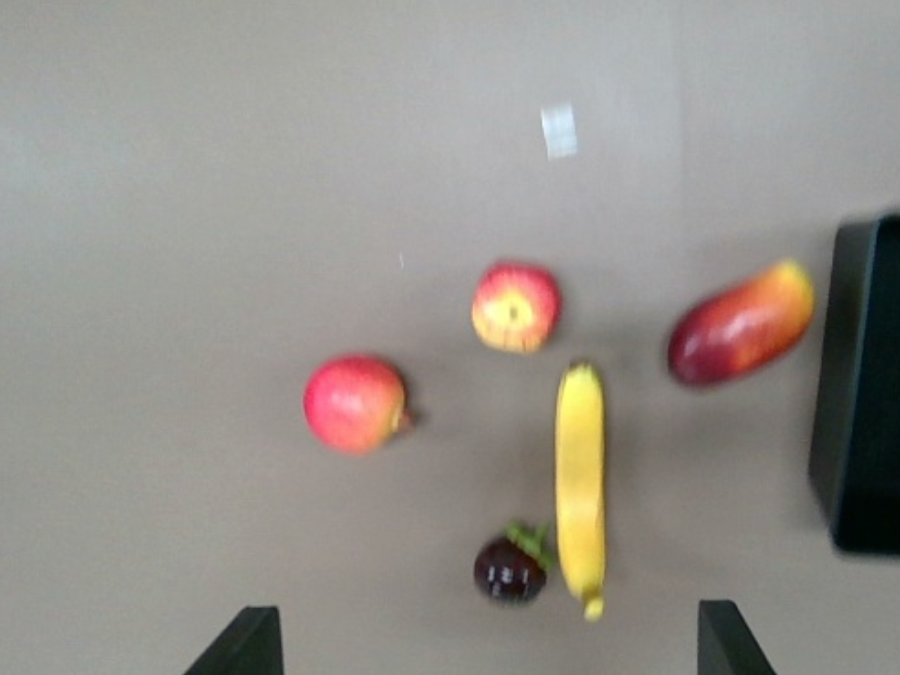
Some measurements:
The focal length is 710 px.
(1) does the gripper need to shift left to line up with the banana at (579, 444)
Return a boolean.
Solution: false
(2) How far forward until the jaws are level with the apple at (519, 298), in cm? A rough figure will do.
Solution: Something like 35 cm.
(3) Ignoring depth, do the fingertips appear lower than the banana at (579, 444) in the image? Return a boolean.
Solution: True.
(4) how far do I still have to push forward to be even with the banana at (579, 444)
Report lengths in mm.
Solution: Roughly 390 mm ahead of the tips.
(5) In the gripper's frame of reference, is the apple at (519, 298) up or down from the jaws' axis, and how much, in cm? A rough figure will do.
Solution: It's 7 cm up.
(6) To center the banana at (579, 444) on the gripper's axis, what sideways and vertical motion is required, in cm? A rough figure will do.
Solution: Go 4 cm right and 4 cm down.
